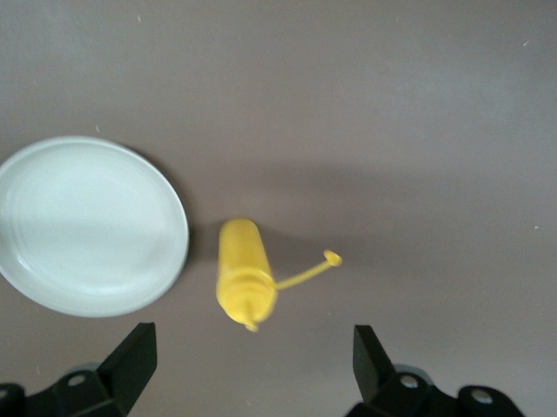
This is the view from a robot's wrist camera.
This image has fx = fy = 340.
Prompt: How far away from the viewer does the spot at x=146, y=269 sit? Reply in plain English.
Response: Maybe 39cm.

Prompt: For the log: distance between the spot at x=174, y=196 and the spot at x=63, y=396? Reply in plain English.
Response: Estimated: 27cm.

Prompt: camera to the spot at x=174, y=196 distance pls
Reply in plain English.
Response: Somewhere near 36cm.

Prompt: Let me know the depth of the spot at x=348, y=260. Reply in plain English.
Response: Around 44cm.

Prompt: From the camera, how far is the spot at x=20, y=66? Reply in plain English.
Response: Depth: 32cm.

